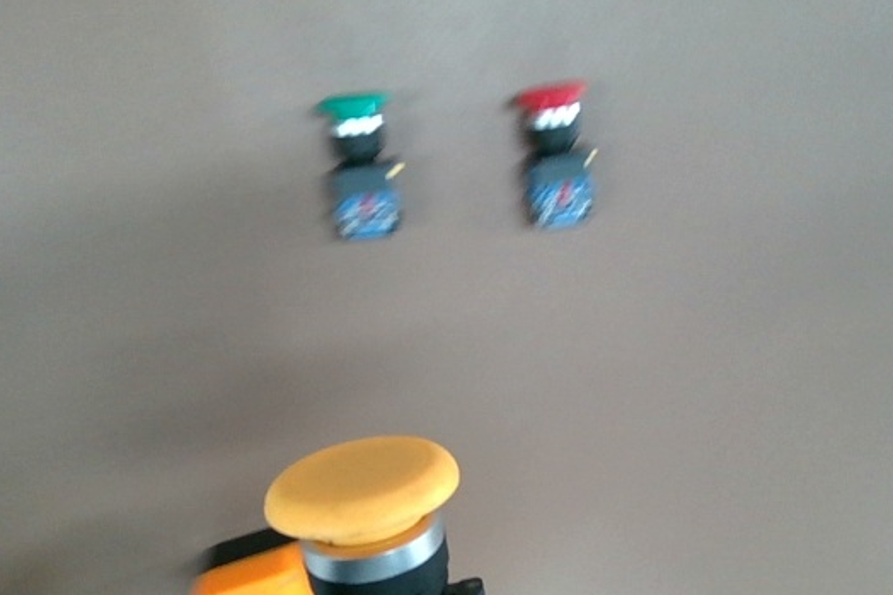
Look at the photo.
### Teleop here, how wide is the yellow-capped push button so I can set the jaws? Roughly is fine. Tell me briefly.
Edge to edge, the yellow-capped push button spans 41 millimeters.

